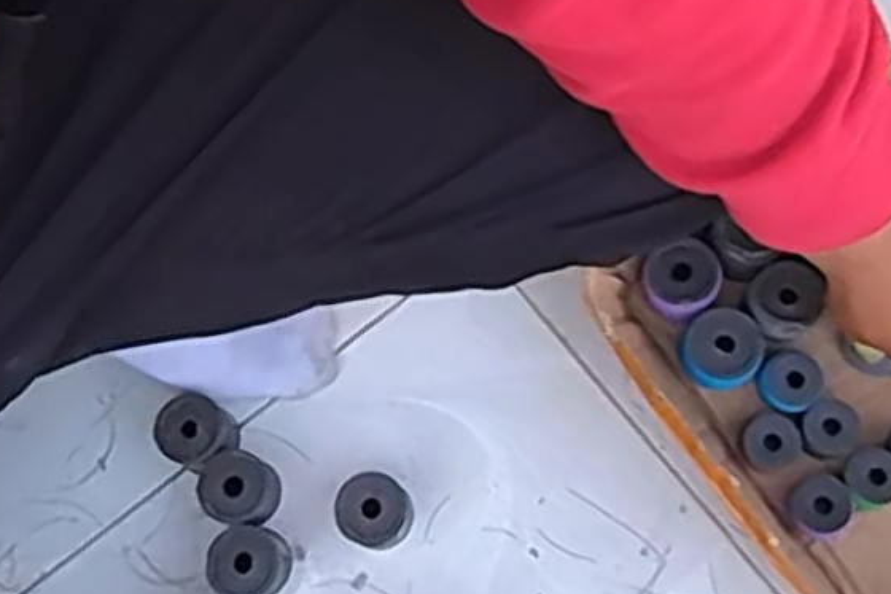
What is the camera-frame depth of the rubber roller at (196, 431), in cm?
71.8
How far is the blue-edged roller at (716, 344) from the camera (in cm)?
70.4
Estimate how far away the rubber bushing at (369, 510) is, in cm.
70.0
